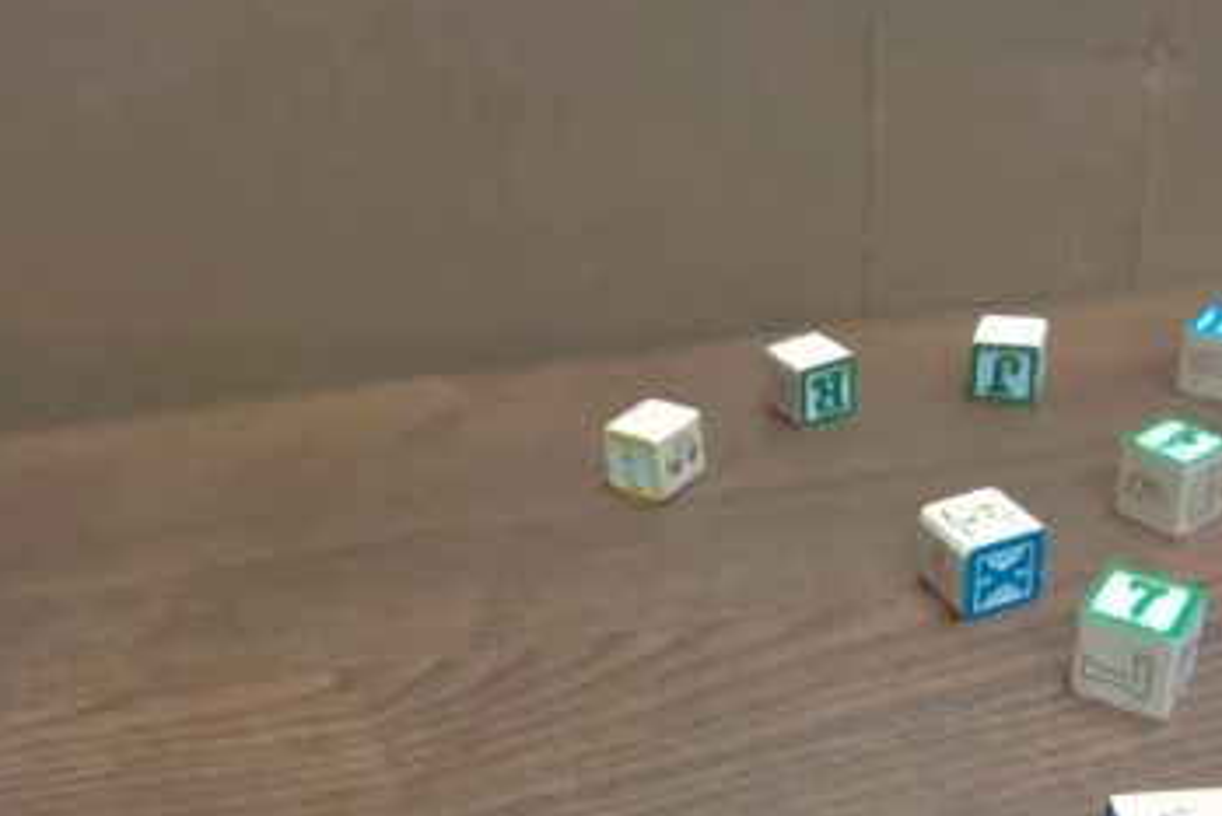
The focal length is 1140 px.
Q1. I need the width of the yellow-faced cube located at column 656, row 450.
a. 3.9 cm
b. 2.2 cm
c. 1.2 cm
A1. a

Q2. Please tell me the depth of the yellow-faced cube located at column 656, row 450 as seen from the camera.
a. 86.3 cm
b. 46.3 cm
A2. b

